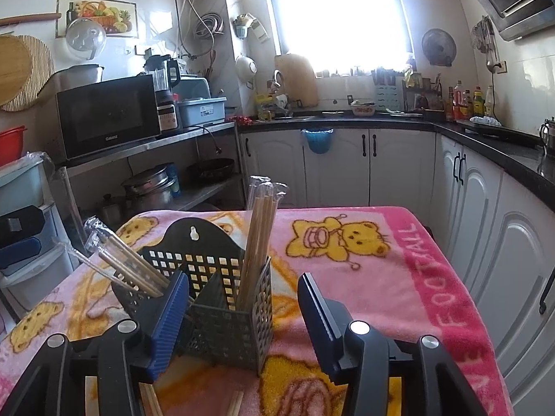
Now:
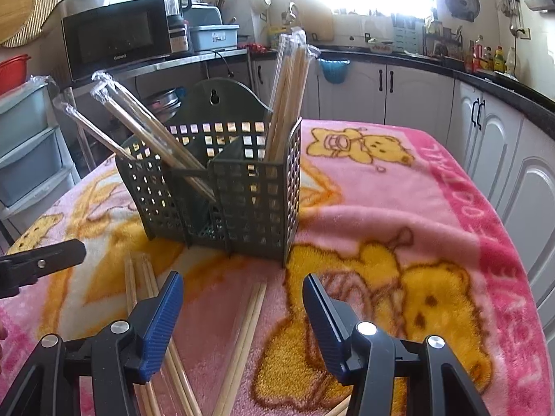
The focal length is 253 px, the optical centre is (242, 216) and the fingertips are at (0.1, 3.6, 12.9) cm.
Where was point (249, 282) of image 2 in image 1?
[229, 389]
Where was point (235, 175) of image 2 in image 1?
[213, 316]
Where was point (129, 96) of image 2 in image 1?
[118, 241]
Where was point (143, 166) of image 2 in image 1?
[134, 295]
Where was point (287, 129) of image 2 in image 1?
[258, 270]
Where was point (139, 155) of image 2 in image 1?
[130, 287]
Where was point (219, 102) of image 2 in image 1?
[198, 238]
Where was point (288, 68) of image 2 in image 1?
[258, 211]
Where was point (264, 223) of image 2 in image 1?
[240, 347]
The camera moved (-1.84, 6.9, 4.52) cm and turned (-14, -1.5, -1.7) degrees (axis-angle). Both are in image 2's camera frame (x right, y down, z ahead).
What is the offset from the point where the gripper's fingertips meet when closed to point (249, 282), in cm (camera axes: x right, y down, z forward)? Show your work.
Match in image 1: (229, 389)
Lens distortion: too large to triangulate
Depth by eye ≈ 22.6 cm
Right of the camera = (x − centre x) × depth / focal length = (249 − 242) × 22.6 / 253 = 0.6 cm
Down from the camera = (y − centre y) × depth / focal length = (282 − 216) × 22.6 / 253 = 5.9 cm
Offset = (right, down, depth) − fingertips = (0.6, 5.9, 22.6) − (0.1, 3.6, 12.9) = (0.5, 2.3, 9.7) cm
Would the fingertips close on that exact spot? no
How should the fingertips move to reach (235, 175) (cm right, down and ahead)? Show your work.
Match in image 1: (213, 316)
Lens distortion: too large to triangulate
Depth by eye ≈ 19.7 cm
Right of the camera = (x − centre x) × depth / focal length = (235 − 242) × 19.7 / 253 = -0.5 cm
Down from the camera = (y − centre y) × depth / focal length = (175 − 216) × 19.7 / 253 = -3.2 cm
Offset = (right, down, depth) − fingertips = (-0.5, -3.2, 19.7) − (0.1, 3.6, 12.9) = (-0.6, -6.8, 6.8) cm
Would the fingertips close on that exact spot? no
